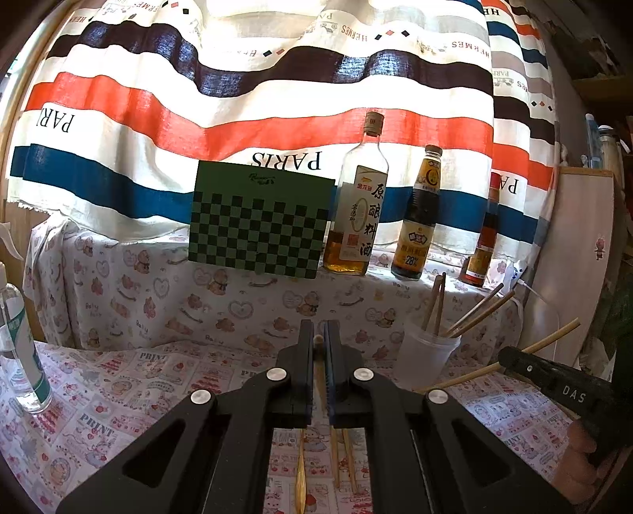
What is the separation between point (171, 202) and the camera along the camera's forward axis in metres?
0.32

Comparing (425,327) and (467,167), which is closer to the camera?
(425,327)

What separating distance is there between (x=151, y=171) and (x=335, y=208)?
0.29 meters

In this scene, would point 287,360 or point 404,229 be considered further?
point 404,229

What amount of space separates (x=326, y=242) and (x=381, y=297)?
4.77 inches

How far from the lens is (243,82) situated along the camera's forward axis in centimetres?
32.1

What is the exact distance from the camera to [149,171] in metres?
0.28

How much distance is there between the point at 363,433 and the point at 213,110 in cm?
52.3

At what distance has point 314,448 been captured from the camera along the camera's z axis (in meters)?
0.20

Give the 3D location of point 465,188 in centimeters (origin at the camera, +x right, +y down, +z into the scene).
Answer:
(25.6, -12.9, 34.3)

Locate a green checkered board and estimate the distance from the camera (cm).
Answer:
(257,225), 29.0 cm

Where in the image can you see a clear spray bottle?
(20, 356)

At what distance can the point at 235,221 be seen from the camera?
11.20 inches

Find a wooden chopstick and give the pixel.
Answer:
(317, 356)

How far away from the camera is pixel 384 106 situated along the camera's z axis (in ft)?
1.09

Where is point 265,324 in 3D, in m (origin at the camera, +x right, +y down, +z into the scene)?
(-0.072, 0.088, 0.343)

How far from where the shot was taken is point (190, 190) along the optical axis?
13.17 inches

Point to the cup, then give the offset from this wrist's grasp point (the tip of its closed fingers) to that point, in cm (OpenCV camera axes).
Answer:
(429, 356), offset (16.7, 9.9, 17.7)

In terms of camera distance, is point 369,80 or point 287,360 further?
point 369,80

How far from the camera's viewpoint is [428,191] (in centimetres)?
36.9

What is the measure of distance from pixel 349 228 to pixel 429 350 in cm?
21.2
